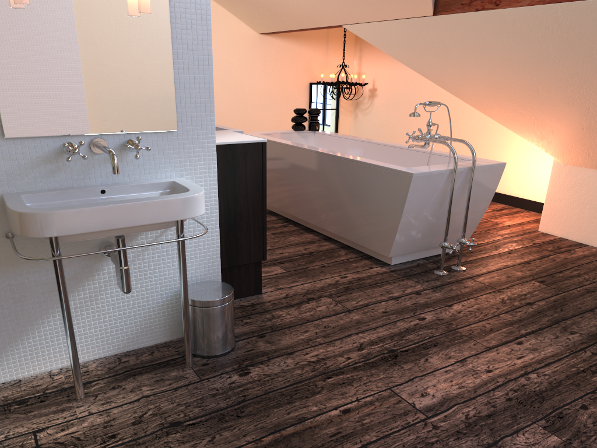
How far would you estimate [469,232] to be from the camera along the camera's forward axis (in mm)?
3496

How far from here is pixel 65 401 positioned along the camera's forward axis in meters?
1.93

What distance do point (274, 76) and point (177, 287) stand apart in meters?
4.30

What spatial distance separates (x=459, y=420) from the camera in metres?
1.87

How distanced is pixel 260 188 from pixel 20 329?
1246 millimetres

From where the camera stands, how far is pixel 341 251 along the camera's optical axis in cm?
358

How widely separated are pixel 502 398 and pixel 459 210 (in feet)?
4.98

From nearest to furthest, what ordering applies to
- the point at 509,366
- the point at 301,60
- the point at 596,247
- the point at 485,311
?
the point at 509,366 < the point at 485,311 < the point at 596,247 < the point at 301,60

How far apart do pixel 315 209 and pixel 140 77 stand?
203cm

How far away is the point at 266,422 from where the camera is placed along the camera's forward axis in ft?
6.04

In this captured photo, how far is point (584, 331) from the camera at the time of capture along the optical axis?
2.52 m

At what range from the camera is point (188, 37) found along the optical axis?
198cm

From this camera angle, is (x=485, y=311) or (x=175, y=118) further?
(x=485, y=311)

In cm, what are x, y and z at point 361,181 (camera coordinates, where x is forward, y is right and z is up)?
(324, 40, 39)

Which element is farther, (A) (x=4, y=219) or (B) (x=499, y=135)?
(B) (x=499, y=135)

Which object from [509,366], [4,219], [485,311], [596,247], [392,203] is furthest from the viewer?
[596,247]

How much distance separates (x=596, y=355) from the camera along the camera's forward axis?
2304mm

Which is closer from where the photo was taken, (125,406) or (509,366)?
(125,406)

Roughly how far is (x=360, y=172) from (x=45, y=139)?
1906 millimetres

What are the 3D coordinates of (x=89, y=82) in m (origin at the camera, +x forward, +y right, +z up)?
(1.82, -0.74, 0.57)

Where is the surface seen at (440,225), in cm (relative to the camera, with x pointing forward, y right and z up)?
(325, 89, 12)

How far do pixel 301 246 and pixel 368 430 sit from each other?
1965 millimetres

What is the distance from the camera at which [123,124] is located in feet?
6.31
